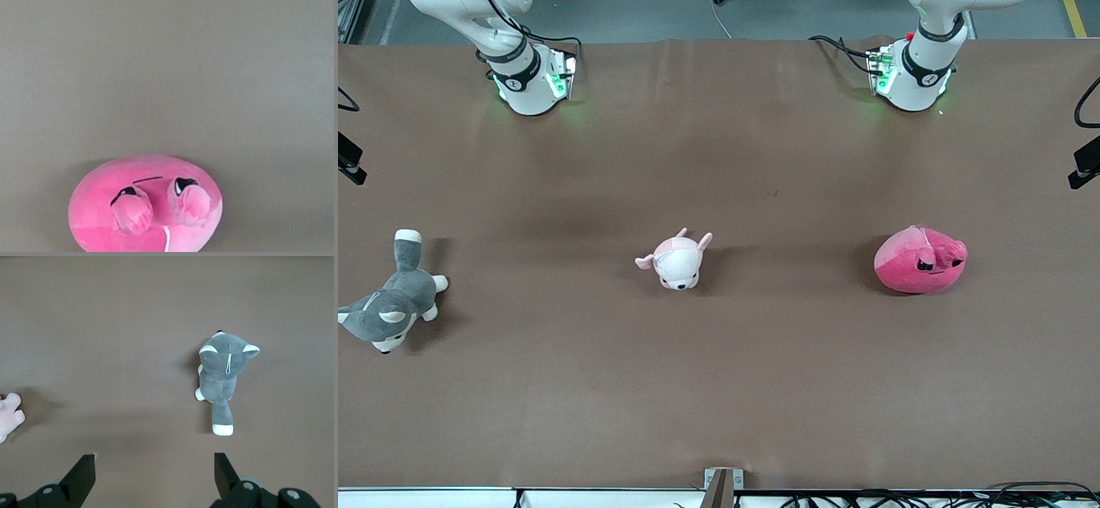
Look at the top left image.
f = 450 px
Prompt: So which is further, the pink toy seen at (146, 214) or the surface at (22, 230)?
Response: The surface at (22, 230).

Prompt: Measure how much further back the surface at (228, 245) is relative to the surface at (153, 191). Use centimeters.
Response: 15.3 cm.

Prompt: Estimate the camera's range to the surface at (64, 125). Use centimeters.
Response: 61.6 cm.

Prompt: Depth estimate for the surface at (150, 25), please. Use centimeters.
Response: 63.6 cm.

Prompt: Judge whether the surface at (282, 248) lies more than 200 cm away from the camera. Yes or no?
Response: No.

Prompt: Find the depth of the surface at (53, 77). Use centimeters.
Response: 61.3 cm.

